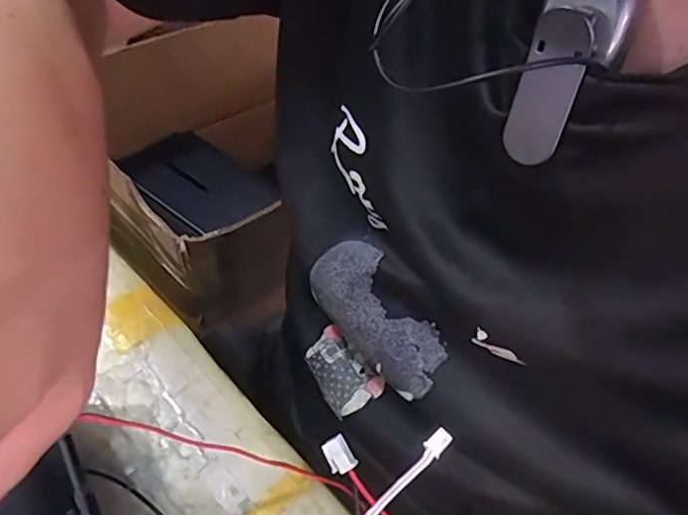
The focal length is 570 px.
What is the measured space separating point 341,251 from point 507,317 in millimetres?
93

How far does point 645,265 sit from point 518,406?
0.282 feet

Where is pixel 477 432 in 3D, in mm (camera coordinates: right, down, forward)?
(59, 77, 254)

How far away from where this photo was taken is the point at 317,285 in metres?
0.283

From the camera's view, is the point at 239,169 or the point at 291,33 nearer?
the point at 291,33

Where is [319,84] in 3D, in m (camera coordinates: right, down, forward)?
(-0.012, -0.082, 0.265)

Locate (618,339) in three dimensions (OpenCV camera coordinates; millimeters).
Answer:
(90, 27, 186)

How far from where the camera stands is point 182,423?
0.922 feet

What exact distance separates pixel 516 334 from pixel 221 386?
161 millimetres

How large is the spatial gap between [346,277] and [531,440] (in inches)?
4.19

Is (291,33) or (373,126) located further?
(291,33)

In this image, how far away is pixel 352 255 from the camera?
10.49 inches

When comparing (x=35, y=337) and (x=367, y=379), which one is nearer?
(x=35, y=337)

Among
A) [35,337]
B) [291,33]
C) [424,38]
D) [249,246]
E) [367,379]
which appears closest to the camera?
[35,337]

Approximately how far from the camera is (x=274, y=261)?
80.8 cm

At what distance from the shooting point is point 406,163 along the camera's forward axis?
21.2 cm

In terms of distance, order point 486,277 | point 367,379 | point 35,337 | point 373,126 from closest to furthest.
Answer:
point 35,337
point 486,277
point 373,126
point 367,379

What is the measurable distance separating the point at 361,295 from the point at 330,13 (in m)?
0.127

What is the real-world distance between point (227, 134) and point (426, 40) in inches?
36.06

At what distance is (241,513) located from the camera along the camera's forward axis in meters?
0.256

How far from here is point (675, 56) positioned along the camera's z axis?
0.503 feet

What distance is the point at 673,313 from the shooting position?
6.86 inches

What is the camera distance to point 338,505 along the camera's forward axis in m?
0.261
